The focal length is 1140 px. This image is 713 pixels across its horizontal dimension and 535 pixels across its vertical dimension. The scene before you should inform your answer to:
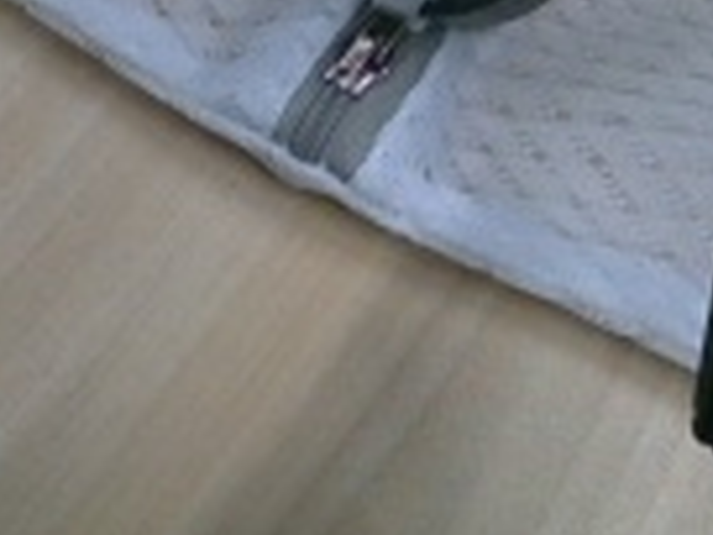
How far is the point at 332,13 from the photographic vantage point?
16.2 centimetres

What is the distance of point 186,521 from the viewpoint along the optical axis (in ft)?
0.448

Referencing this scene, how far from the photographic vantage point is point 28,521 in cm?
13.2

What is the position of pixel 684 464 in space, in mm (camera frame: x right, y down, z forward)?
(40, 25, 155)

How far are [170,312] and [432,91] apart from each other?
0.161ft

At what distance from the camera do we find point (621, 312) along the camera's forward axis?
15.8 centimetres

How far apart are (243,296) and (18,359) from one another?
0.098 feet

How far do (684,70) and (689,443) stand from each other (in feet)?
0.180

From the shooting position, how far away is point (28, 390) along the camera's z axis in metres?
0.137

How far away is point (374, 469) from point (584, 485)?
0.087 feet

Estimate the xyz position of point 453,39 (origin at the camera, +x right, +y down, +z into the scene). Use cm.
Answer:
(1.3, -3.3, 16.6)

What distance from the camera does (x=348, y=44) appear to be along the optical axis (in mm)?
158

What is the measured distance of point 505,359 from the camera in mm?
154

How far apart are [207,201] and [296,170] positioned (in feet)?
0.041

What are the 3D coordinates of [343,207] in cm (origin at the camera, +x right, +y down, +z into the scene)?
(-0.2, -0.8, 15.6)

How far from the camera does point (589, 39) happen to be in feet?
0.566

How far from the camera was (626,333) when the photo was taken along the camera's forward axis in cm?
15.7
